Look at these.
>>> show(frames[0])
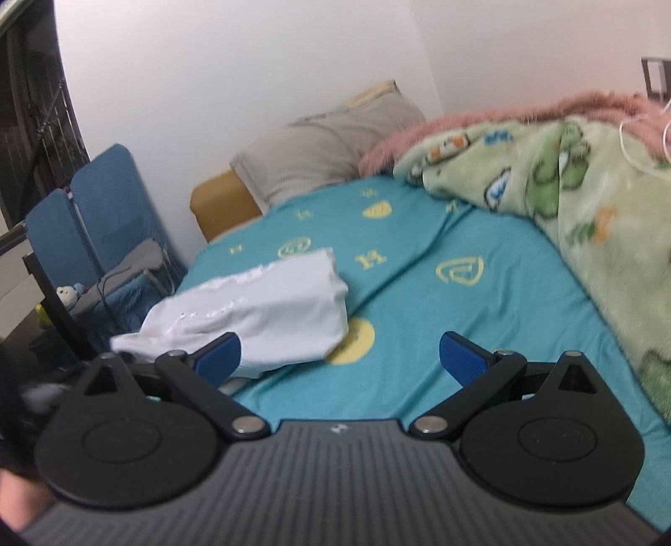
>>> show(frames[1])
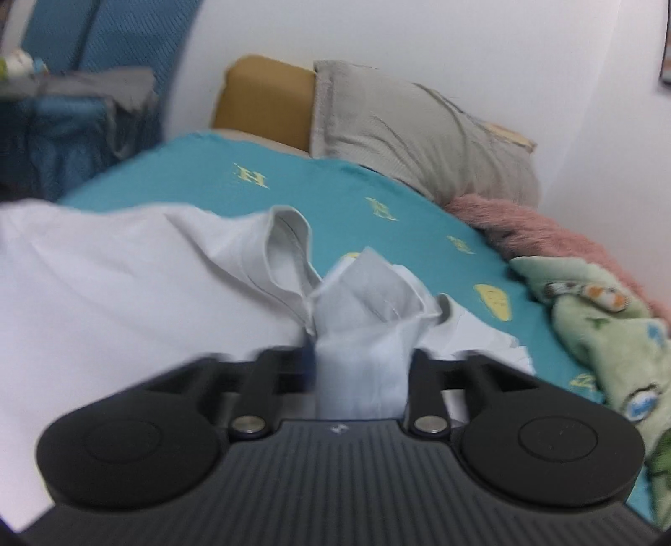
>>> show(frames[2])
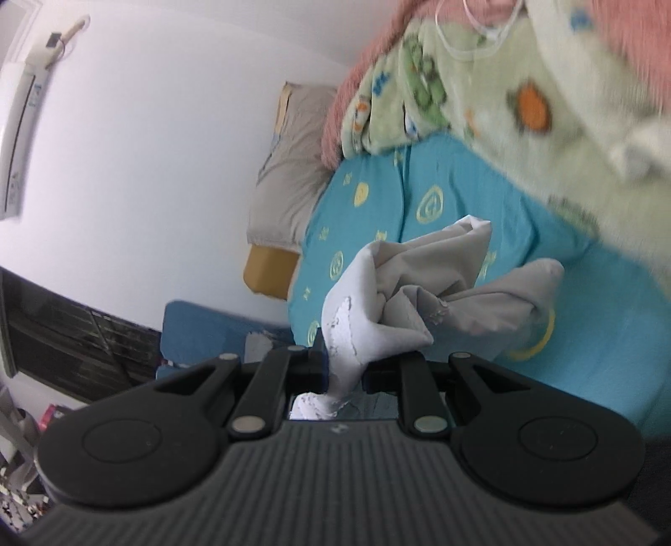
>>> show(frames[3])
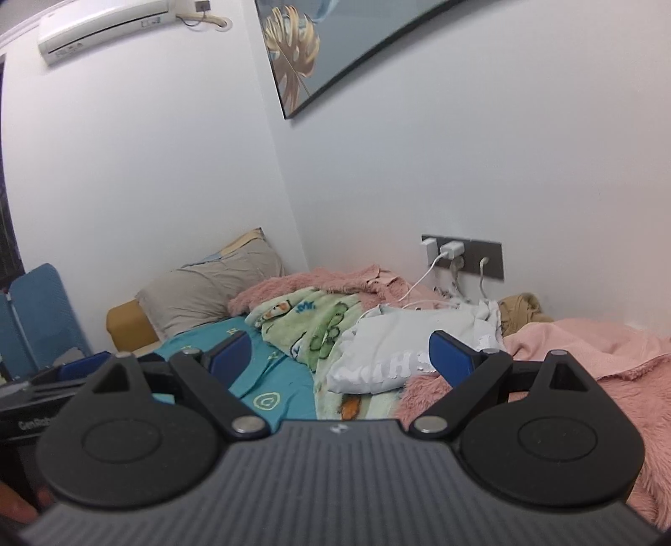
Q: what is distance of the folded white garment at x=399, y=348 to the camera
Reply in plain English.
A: Approximately 18.3 in.
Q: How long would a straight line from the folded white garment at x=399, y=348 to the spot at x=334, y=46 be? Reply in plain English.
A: 33.9 in or so.
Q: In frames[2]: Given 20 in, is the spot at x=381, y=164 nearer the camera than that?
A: no
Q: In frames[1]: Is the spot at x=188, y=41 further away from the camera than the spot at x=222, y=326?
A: yes
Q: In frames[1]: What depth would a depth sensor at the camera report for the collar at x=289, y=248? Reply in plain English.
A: The collar at x=289, y=248 sits about 9.3 in away.
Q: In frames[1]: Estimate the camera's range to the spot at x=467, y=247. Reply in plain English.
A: That's 23.3 in.
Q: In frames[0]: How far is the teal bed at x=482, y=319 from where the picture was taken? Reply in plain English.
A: Approximately 12.3 in.
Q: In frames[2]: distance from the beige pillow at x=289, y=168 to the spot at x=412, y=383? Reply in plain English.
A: Estimated: 45.1 in.
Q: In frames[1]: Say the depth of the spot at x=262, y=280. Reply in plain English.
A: Roughly 8.2 in.
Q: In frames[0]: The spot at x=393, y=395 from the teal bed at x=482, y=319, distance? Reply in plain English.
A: Estimated: 5.4 in.
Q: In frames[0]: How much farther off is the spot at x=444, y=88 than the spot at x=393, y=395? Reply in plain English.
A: The spot at x=444, y=88 is 34.0 in farther back.
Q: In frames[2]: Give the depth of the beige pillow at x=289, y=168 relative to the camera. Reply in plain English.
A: About 44.8 in.
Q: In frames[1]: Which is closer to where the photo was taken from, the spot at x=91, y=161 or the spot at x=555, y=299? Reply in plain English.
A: The spot at x=555, y=299.
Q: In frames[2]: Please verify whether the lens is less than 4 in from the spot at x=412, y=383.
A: yes
